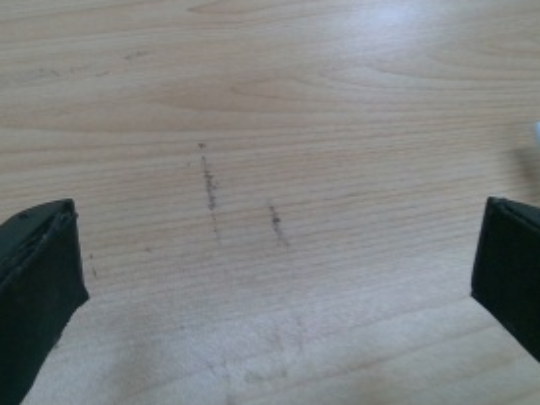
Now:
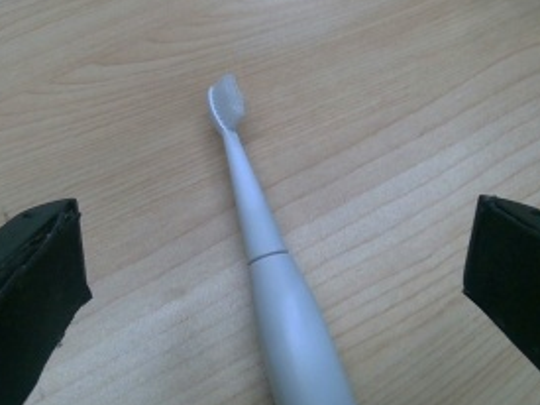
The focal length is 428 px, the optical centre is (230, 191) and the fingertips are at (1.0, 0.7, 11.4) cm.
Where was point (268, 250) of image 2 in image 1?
out of view
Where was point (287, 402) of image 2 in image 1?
out of view
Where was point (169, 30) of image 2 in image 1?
[453, 52]
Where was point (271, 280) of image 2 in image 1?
out of view
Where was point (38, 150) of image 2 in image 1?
[309, 144]
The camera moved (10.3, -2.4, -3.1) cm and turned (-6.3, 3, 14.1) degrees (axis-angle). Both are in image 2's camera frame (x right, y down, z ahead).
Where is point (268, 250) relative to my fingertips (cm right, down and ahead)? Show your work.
Same point in image 1: out of view, so can't triangulate
Estimated depth ~ 15.5 cm
Right of the camera = (x - centre x) * depth / focal length = (268 - 230) * 15.5 / 428 = 1.4 cm
Down from the camera = (y - centre y) * depth / focal length = (250 - 191) * 15.5 / 428 = 2.1 cm
From the fingertips = (right, down, depth) - fingertips = (1.4, 2.1, 15.5) - (1.0, 0.7, 11.4) = (0.4, 1.4, 4.1) cm
Between the fingers? no
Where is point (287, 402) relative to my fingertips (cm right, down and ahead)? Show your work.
Same point in image 1: out of view, so can't triangulate
Estimated depth ~ 13.4 cm
Right of the camera = (x - centre x) * depth / focal length = (287 - 230) * 13.4 / 428 = 1.8 cm
Down from the camera = (y - centre y) * depth / focal length = (402 - 191) * 13.4 / 428 = 6.6 cm
From the fingertips = (right, down, depth) - fingertips = (1.8, 6.6, 13.4) - (1.0, 0.7, 11.4) = (0.8, 5.9, 2.0) cm
Between the fingers? no
